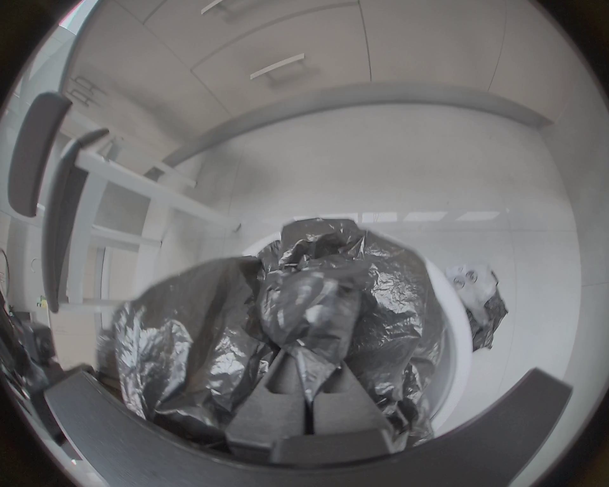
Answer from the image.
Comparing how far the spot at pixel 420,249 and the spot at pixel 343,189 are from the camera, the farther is the spot at pixel 343,189.
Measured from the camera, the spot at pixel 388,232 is 332 mm away.
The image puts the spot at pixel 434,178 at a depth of 315 mm.
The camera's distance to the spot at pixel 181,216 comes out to 601 mm.
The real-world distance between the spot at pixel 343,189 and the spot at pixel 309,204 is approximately 91 mm.
